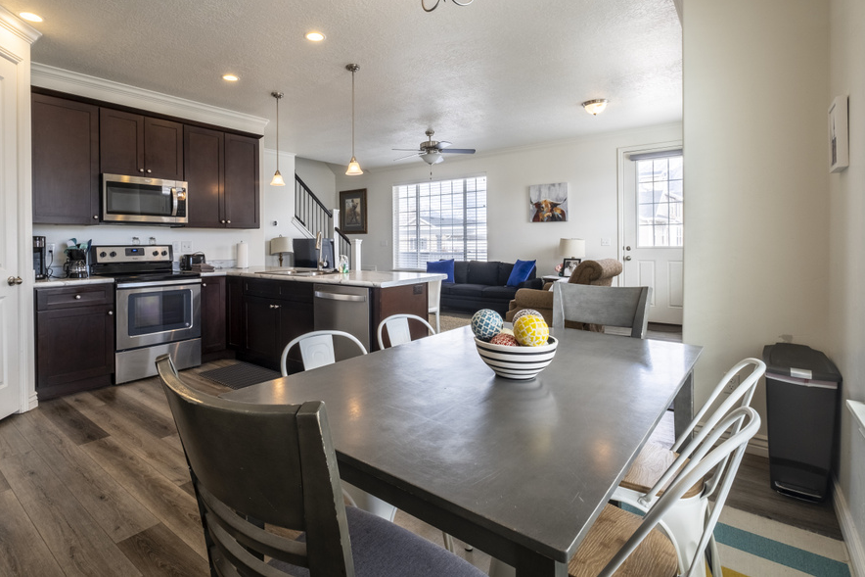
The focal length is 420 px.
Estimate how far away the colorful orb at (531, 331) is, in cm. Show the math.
Endpoints: (512, 330), (549, 330)
True size ~ 11.3 cm
Size in the image = 549 - 512 = 37 px
Depth = focal length * true size / size in the image = 420 * 11.3 / 37 = 128.3 cm
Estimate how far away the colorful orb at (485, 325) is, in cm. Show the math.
Endpoints: (487, 308), (487, 342)
True size ~ 10.9 cm
Size in the image = 342 - 308 = 34 px
Depth = focal length * true size / size in the image = 420 * 10.9 / 34 = 134.6 cm
